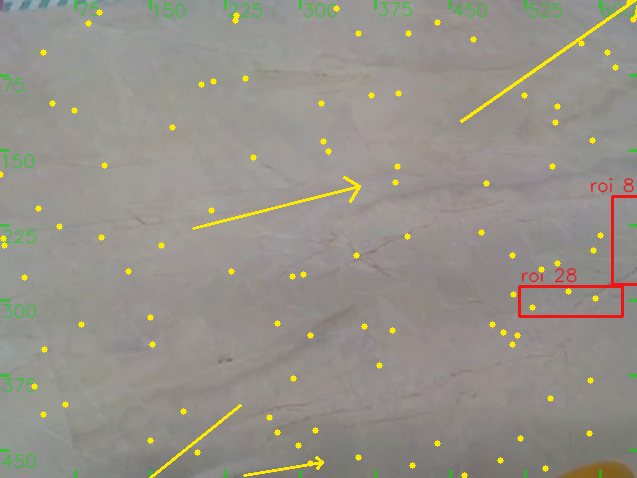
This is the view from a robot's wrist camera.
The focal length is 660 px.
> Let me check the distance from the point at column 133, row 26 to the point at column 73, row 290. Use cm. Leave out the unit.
19.4
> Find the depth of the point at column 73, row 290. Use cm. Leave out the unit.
23.6
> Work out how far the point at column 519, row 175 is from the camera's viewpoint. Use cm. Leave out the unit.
25.4
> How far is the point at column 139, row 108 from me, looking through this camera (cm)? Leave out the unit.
31.7
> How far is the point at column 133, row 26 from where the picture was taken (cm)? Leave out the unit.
37.6
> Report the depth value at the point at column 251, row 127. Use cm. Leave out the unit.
29.6
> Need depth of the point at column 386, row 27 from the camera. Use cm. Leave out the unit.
34.6
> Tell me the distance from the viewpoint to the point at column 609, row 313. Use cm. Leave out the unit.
20.3
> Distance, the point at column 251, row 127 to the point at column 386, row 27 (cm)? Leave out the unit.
10.0
